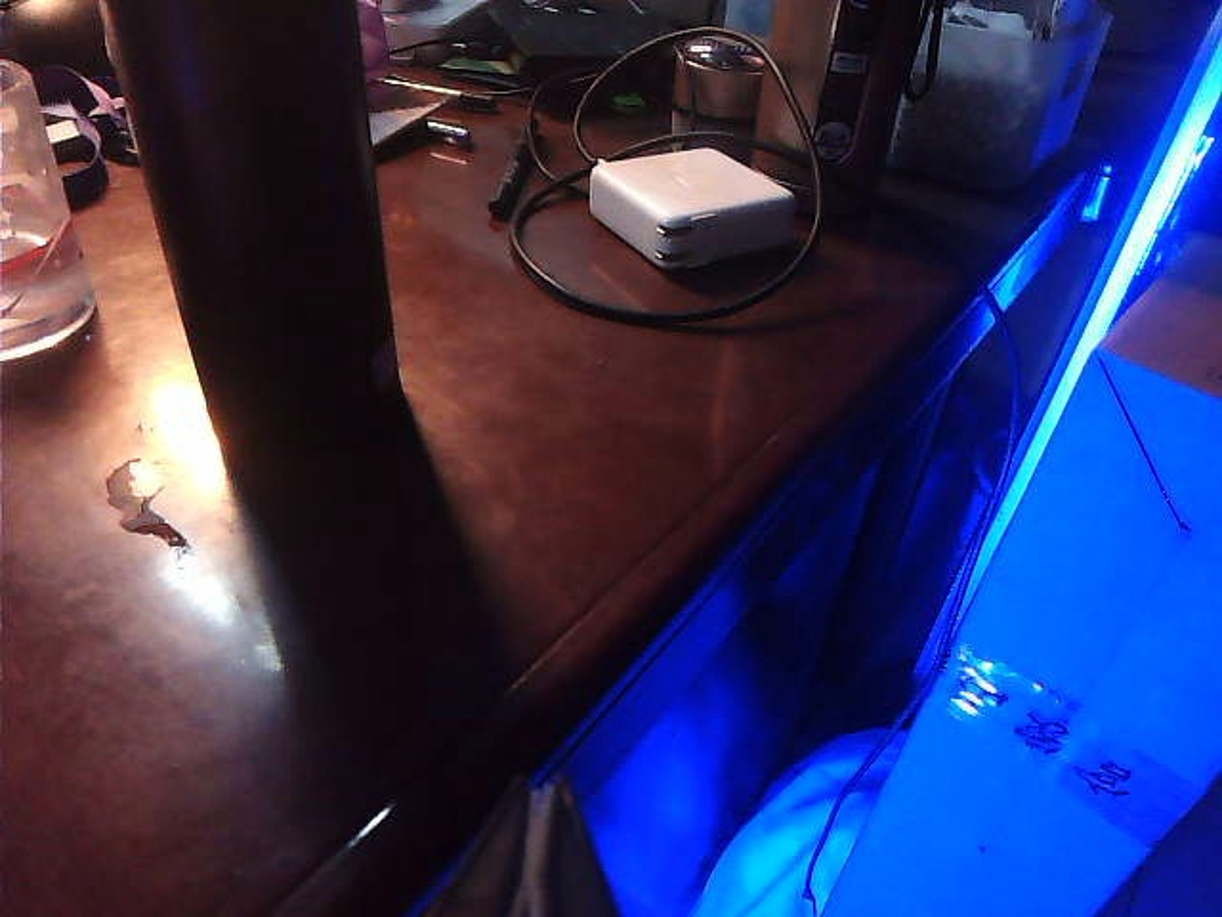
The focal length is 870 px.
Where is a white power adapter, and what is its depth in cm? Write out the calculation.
Position in the image: (690, 209)
Edges: (599, 220), (790, 194)
Span in the image = sqrt((790 - 599)**2 + (220 - 194)**2) = 193 px
Physical span ~ 9.7 cm
Depth = focal length * physical span / span in the image = 870 * 9.7 / 193 = 43.7 cm
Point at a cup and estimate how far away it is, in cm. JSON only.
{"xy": [44, 277], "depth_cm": 32.0}
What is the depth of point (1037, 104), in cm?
50.2
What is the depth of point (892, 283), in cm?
42.2
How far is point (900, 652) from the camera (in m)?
1.12
